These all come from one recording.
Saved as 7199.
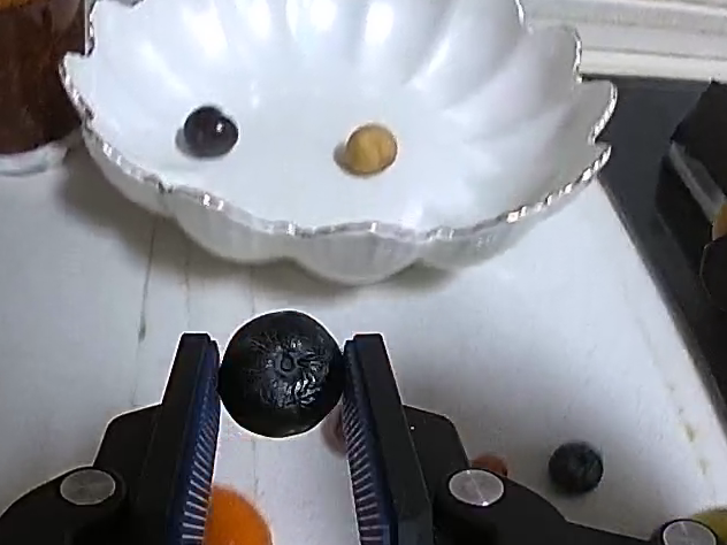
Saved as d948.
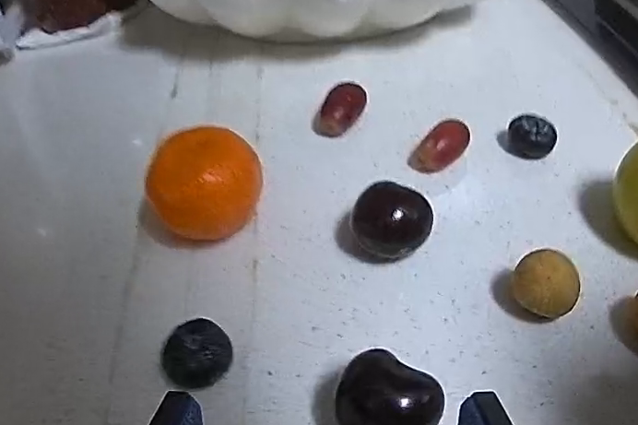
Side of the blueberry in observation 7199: right.
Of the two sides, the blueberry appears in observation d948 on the left.
